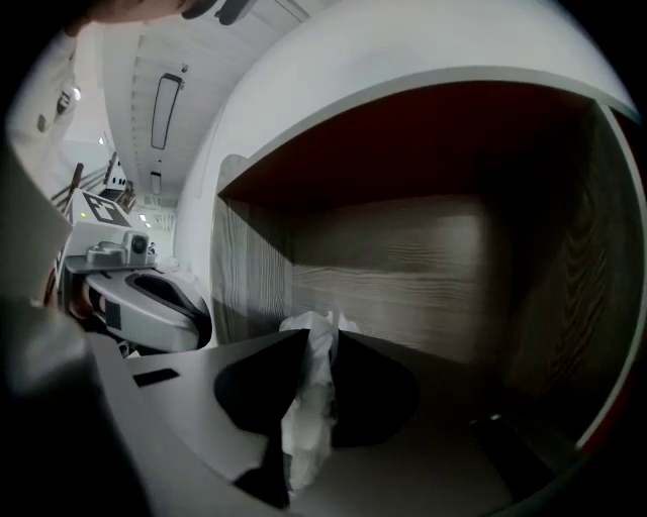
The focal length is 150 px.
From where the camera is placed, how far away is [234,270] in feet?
0.594

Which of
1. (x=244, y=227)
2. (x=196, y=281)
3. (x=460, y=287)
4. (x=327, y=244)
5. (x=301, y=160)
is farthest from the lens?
(x=196, y=281)

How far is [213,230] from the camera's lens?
160 mm

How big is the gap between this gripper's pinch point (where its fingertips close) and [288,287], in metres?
0.159

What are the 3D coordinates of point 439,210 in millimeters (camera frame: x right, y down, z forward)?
(127, -49, 142)

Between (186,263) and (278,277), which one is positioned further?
(186,263)

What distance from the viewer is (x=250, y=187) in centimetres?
14.7

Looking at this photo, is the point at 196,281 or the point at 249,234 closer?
the point at 249,234

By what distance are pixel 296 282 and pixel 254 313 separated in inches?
3.40

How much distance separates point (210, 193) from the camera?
0.664 meters

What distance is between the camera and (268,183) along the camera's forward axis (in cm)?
14.0

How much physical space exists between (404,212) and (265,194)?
166mm

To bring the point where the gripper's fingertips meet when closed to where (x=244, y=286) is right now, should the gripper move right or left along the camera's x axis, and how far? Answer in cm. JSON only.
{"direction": "left", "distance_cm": 10.3}

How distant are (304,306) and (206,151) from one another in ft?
5.043

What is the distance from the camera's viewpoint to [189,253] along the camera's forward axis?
1029 millimetres

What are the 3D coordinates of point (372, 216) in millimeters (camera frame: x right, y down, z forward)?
(62, -49, 188)

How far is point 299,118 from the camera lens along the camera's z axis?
10.97 inches

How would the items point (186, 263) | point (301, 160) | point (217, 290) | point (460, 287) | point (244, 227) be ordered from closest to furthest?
point (301, 160), point (460, 287), point (217, 290), point (244, 227), point (186, 263)

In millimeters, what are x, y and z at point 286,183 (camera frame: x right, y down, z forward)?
(-38, -72, 143)

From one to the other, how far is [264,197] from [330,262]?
0.126m

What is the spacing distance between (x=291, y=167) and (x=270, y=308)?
201 millimetres

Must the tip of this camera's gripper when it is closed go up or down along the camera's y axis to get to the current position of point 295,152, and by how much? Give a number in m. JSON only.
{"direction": "up", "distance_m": 0.125}

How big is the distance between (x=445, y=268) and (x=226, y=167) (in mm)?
289

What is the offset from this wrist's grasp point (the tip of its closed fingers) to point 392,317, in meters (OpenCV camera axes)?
(0.090, 0.023, 0.063)

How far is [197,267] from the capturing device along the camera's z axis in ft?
2.607

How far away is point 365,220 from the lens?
193 mm

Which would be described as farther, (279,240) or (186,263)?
(186,263)
